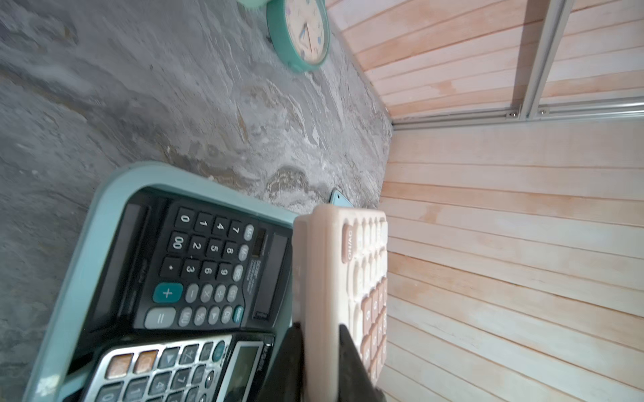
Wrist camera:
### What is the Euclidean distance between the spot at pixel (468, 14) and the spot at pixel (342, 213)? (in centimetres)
59.1 centimetres.

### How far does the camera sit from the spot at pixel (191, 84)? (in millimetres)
287 millimetres.

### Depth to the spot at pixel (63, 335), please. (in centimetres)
12.8 centimetres.

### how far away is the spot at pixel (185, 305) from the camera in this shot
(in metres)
0.203 metres.

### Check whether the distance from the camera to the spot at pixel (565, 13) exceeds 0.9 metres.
No.

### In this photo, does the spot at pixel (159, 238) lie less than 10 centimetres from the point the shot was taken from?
No.

